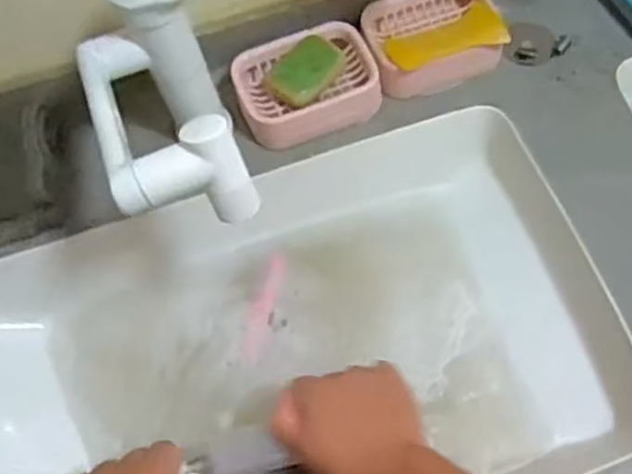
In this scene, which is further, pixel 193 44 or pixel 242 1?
pixel 242 1

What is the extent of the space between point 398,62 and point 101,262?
1.065 ft

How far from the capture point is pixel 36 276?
0.638 meters

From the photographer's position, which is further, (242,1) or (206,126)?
(242,1)

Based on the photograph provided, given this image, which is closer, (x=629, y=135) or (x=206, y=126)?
(x=206, y=126)

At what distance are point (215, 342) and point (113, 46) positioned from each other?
0.875 ft

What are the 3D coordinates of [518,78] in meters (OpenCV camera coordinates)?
(0.200, -0.153, 0.673)

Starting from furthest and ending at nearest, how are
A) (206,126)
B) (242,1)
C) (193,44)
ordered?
(242,1) > (193,44) > (206,126)

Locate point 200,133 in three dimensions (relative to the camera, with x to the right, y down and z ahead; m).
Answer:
(-0.068, -0.062, 0.451)

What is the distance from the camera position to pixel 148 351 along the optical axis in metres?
0.663

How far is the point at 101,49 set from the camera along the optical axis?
55.3 centimetres

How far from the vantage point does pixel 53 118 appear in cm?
65.2

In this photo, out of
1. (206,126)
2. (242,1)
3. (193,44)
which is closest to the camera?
(206,126)

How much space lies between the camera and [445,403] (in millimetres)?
601

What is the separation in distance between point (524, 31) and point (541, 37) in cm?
1.7

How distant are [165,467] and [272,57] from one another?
1.234 feet

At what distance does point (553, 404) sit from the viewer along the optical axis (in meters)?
0.582

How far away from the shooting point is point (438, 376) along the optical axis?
61.3cm

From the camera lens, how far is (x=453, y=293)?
650 millimetres

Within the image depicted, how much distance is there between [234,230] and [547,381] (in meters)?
0.321

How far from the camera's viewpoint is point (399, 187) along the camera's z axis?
26.72 inches

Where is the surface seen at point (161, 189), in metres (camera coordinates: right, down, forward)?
(-0.092, -0.027, 0.451)

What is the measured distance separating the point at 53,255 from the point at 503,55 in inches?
17.88
